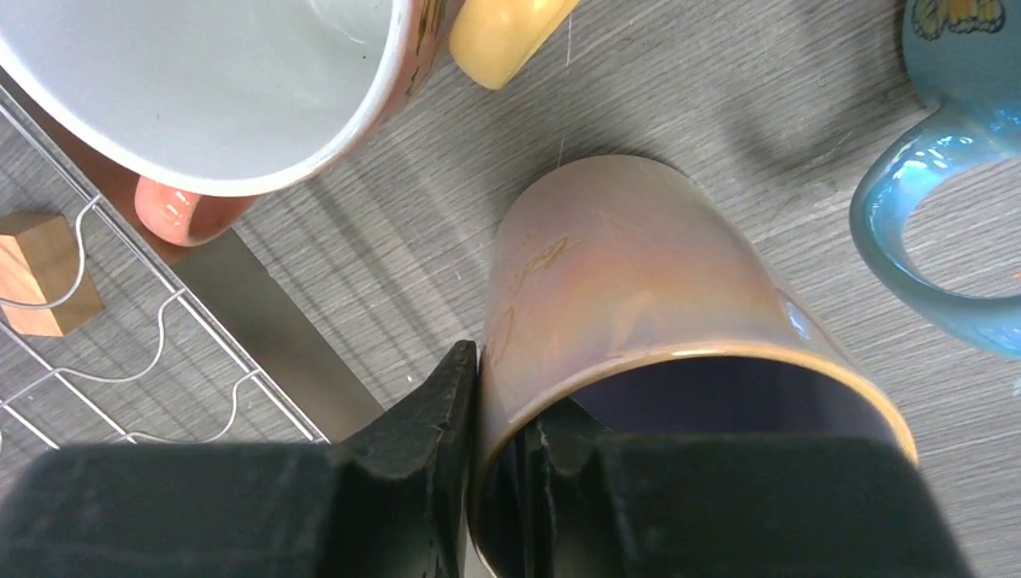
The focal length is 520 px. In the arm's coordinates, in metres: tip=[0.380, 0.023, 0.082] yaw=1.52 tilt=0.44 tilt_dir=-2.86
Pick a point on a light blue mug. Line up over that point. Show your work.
Light blue mug: pixel (962, 33)
Going straight down, the gripper lands at: (522, 263)
Error right in the image ~ 0.111 m
Error up in the image ~ 0.085 m
Image right, in the arm's axes = (cos(yaw), sin(yaw)) = (cos(1.52), sin(1.52)) = (0.051, 0.999)
Image up, in the arm's axes = (-sin(yaw), cos(yaw)) = (-0.999, 0.051)
Move = error right * image right + error up * image up = 0.111 * (0.051, 0.999) + 0.085 * (-0.999, 0.051) = (-0.079, 0.115) m
Goal = tip + move = (0.380, 0.023) + (-0.079, 0.115) = (0.301, 0.138) m
Distance to move = sqrt((-0.079)**2 + 0.115**2) = 0.140 m
Already lined up (within 0.02 m)? 0.140 >= 0.02, so no
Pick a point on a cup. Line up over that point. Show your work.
Cup: pixel (647, 322)
Going straight down, the gripper lands at: (522, 263)
Error right in the image ~ 0.034 m
Error up in the image ~ 0.039 m (measured in the arm's xy plane; from this camera angle, the point appears below the landing spot)
Image right, in the arm's axes = (cos(yaw), sin(yaw)) = (cos(1.52), sin(1.52)) = (0.051, 0.999)
Image up, in the arm's axes = (-sin(yaw), cos(yaw)) = (-0.999, 0.051)
Move = error right * image right + error up * image up = 0.034 * (0.051, 0.999) + 0.039 * (-0.999, 0.051) = (-0.037, 0.036) m
Goal = tip + move = (0.380, 0.023) + (-0.037, 0.036) = (0.343, 0.059) m
Distance to move = sqrt((-0.037)**2 + 0.036**2) = 0.052 m
Already lined up (within 0.02 m)? 0.052 >= 0.02, so no
